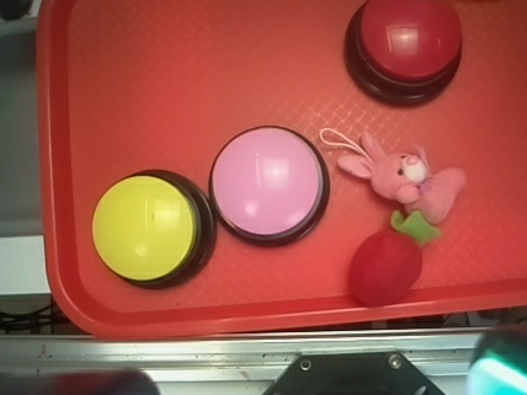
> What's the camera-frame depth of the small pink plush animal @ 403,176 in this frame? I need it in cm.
27.2 cm from the camera.
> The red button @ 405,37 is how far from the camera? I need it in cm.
Depth: 26.8 cm.
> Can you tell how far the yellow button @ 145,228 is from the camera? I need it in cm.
It's about 26.7 cm away.
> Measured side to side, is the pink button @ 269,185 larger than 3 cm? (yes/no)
Yes.
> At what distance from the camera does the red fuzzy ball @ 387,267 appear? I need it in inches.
It's about 10.6 in away.
